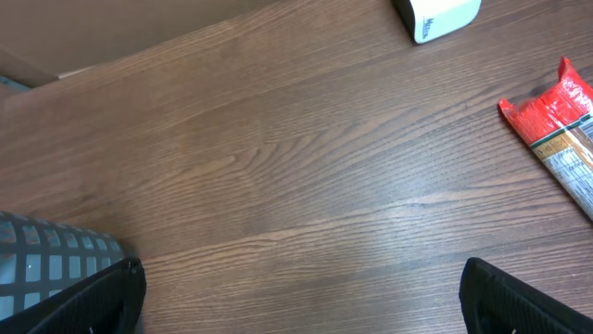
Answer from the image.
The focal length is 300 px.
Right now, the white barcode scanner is 0.413 meters from the gripper tips.
